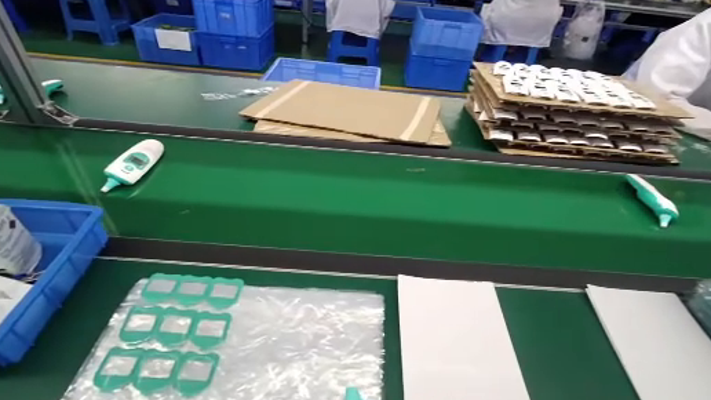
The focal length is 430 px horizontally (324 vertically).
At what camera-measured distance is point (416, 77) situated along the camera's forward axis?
2.981 meters

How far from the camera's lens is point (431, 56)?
2.812 metres

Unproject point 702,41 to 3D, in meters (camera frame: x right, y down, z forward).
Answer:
(0.818, -0.495, 0.999)

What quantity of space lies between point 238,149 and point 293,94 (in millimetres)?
258

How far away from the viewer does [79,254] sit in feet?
1.425

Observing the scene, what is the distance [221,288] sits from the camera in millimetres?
423

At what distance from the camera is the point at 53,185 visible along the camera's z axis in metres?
0.935

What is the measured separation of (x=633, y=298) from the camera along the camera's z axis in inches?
19.23

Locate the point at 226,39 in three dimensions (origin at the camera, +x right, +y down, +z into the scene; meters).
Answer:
(-0.838, -1.385, 2.826)

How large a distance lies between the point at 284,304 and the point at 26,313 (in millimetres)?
215

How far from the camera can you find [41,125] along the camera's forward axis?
0.751 m

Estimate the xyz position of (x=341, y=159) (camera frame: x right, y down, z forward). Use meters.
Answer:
(-0.022, -0.087, 0.696)

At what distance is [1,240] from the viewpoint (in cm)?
40.3

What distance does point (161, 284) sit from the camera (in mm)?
418

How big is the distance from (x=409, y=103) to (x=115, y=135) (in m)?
0.579
